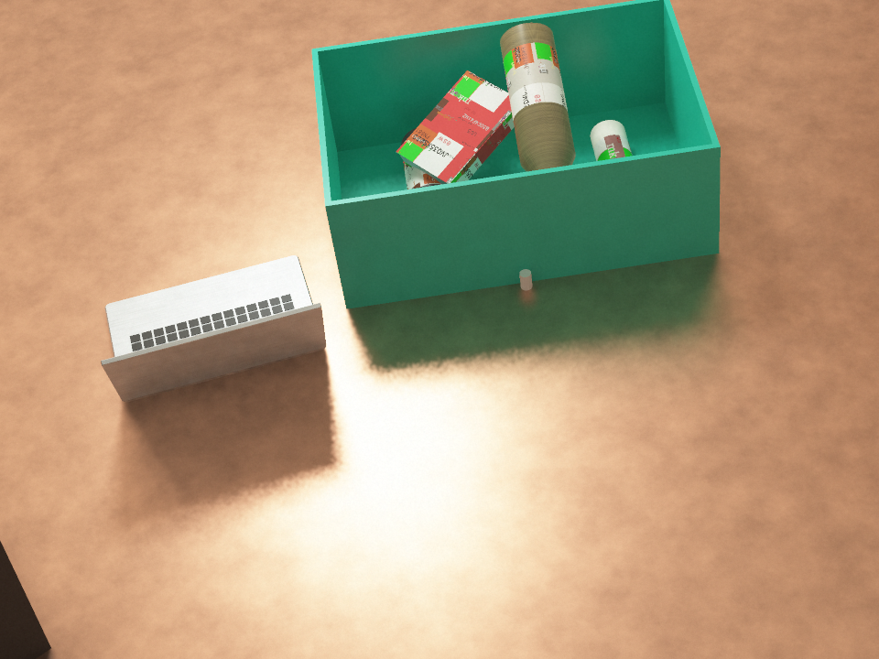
Question: What is the distance between the camera and the spot at pixel (x=699, y=55)?
Answer: 310 centimeters

Question: Depth of the book @ (x=460, y=131) from the viewer?
Answer: 282 centimeters

Question: Guess how far the bottle @ (x=537, y=97) is from the lens.
Answer: 271 centimeters

Question: Say the depth of the cap @ (x=526, y=279).
Answer: 271 centimeters

Question: What's the camera's distance to the laptop @ (x=210, y=314)?
Answer: 275 centimeters

Question: depth of the spot at pixel (x=390, y=89)
Answer: 293 centimeters

Question: Tell me the distance from the viewpoint to the spot at pixel (x=151, y=378).
Answer: 258 centimeters

